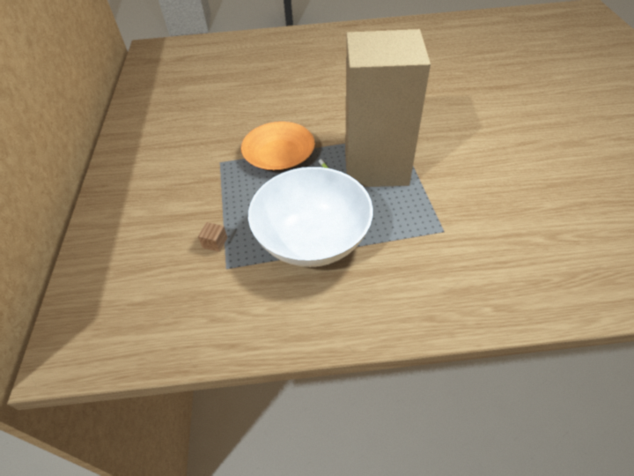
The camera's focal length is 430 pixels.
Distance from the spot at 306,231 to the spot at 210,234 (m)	0.158
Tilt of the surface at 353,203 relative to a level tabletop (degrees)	60
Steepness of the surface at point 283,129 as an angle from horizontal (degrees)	39
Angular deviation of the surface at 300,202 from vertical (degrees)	45
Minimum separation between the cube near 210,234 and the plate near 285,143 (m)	0.152
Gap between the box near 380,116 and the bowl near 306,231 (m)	0.036
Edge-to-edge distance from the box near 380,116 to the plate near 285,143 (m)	0.059
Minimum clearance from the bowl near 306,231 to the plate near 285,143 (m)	0.069
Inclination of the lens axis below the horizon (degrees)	51
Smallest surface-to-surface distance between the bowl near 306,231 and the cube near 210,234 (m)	0.057
